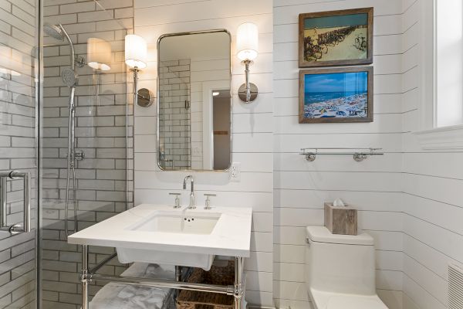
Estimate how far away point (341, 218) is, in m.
1.511
